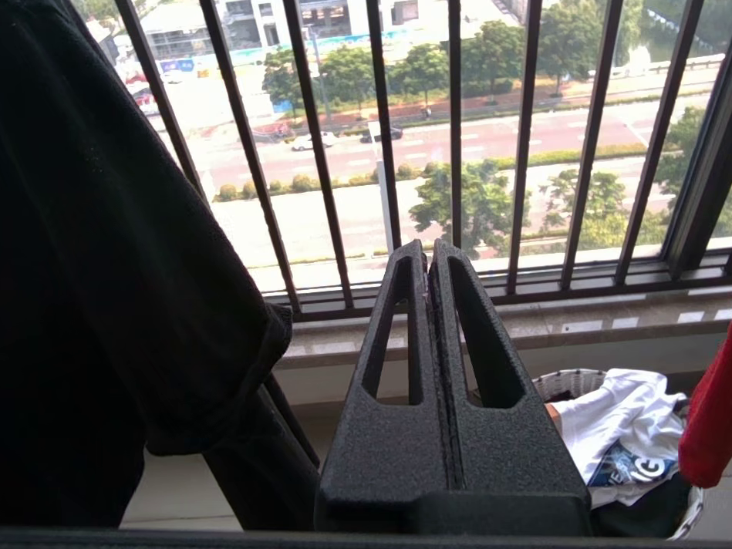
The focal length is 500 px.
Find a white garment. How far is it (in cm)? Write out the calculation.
Pixel: (619, 422)
Endpoints: (605, 375), (653, 486)
Size in the image = √((653 - 605)² + (486 - 375)²) = 121 px
True size ≈ 21.3 cm
Distance = focal length · true size / size in the image = 500 · 21.3 / 121 = 88.0 cm
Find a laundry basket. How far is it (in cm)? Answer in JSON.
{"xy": [568, 382], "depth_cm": 103.0}
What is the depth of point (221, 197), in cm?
108.5
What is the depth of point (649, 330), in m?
1.16
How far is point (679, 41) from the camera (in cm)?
87.0
